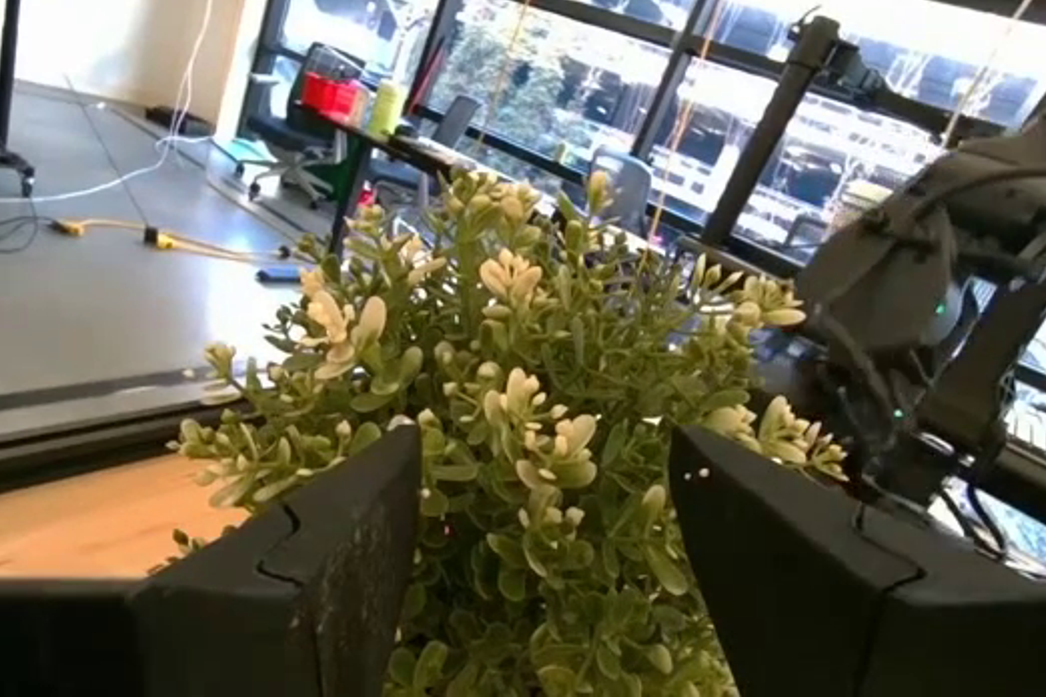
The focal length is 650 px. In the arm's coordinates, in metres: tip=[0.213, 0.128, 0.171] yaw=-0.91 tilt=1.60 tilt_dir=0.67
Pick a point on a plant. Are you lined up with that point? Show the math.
Plant: pixel (532, 339)
Where the gripper would land if lowered vertically: (439, 663)
Error right in the image ≈ -0.004 m
Error up in the image ≈ 0.036 m
Image right, in the arm's axes = (cos(yaw), sin(yaw)) = (cos(-0.91), sin(-0.91)) = (0.614, -0.790)
Image up, in the arm's axes = (-sin(yaw), cos(yaw)) = (0.790, 0.614)
Move = error right × image right + error up × image up = -0.004 × (0.614, -0.790) + 0.036 × (0.790, 0.614) = (0.026, 0.025) m
Goal = tip + move = (0.213, 0.128) + (0.026, 0.025) = (0.239, 0.153) m
Length of the move = √(0.026² + 0.025²) = 0.036 m
Lined up (within 0.02 m)? 0.036 ≥ 0.02, so no
